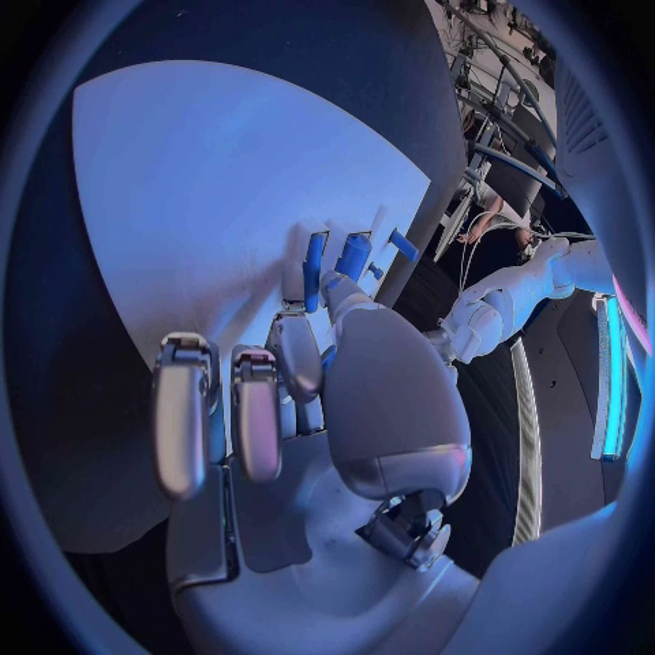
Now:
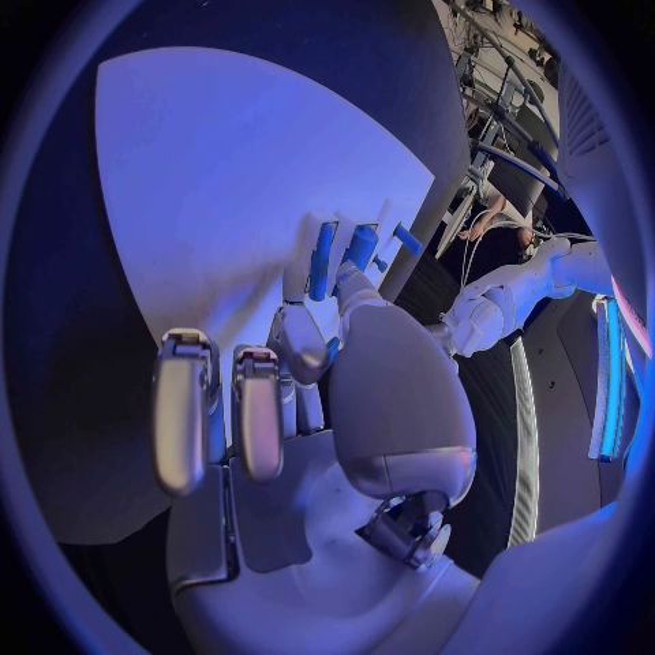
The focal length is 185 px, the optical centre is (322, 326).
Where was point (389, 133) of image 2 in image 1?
[381, 136]
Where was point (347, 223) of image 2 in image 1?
[338, 232]
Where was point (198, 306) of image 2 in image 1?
[186, 322]
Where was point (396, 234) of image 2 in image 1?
[391, 240]
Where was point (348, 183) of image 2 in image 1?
[339, 190]
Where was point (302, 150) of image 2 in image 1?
[287, 158]
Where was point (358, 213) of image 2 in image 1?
[350, 221]
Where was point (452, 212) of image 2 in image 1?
[449, 215]
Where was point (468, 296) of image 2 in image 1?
[467, 301]
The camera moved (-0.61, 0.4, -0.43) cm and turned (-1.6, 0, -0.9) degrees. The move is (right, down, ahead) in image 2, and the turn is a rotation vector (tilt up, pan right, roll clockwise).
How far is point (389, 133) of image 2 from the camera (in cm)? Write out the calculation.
Same point in image 1: (381, 136)
Lens distortion: too large to triangulate
Depth ≈ 11.8 cm
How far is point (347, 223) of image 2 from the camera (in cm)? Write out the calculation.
Same point in image 1: (338, 232)
Lens distortion: too large to triangulate
Depth ≈ 13.2 cm
